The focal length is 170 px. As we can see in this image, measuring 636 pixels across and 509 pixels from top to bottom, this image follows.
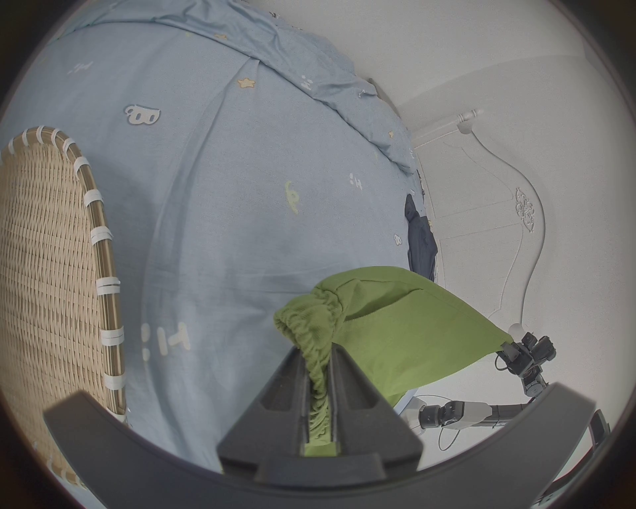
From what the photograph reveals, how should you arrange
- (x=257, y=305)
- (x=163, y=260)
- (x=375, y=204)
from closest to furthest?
(x=163, y=260), (x=257, y=305), (x=375, y=204)

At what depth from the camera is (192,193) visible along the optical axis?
0.498ft

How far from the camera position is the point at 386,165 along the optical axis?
563 millimetres

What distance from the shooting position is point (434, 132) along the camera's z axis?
2.851 ft

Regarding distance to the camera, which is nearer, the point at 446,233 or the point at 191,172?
the point at 191,172

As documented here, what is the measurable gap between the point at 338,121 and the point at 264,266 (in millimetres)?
435

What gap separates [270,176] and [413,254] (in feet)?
1.77

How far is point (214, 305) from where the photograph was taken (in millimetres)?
154

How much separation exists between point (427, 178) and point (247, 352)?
4.048 feet

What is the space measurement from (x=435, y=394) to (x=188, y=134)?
1.03m

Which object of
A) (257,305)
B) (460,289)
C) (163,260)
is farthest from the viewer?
(460,289)

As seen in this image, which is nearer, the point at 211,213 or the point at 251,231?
the point at 211,213

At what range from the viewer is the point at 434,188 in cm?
88.5

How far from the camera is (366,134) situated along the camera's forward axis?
1.562 feet

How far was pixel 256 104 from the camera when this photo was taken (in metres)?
0.22

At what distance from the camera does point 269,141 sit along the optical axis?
0.756ft

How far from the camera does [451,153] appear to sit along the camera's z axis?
0.79 metres

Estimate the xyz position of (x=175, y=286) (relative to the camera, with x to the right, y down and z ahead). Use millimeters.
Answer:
(-132, 30, 130)

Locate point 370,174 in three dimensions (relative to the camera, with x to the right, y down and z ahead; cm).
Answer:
(15.0, -22.8, 44.8)

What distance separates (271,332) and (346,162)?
374 millimetres

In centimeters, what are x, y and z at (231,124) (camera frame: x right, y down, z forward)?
(-12.0, -18.1, 18.9)

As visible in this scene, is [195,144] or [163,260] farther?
[195,144]

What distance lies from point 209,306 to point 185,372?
72 millimetres
